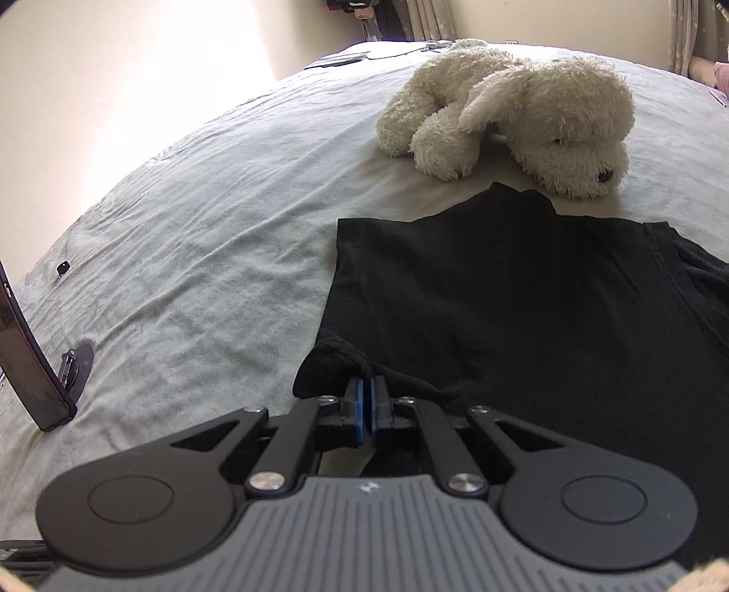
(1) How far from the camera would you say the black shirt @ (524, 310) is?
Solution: around 171 mm
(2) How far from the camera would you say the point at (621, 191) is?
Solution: around 230 mm
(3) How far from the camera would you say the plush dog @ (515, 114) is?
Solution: around 213 mm
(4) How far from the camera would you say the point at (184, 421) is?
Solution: around 180 mm
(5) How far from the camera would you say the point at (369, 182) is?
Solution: around 310 mm
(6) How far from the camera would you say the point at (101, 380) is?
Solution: around 221 mm
